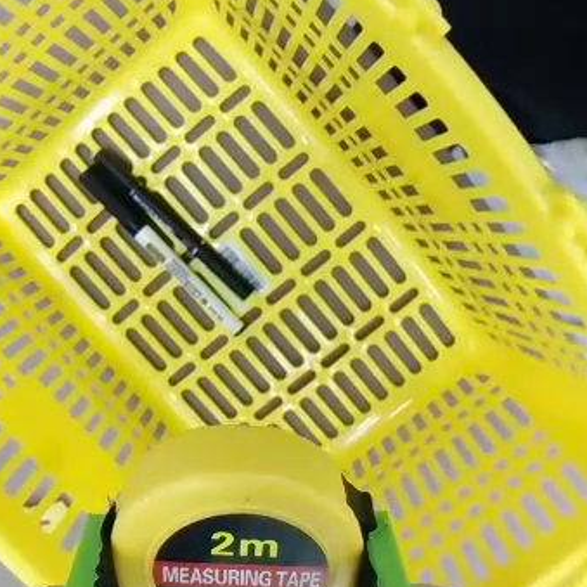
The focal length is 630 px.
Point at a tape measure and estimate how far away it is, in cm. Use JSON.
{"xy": [236, 539], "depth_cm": 12.0}
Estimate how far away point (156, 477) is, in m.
0.122
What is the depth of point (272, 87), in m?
0.348
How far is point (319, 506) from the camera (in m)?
0.118
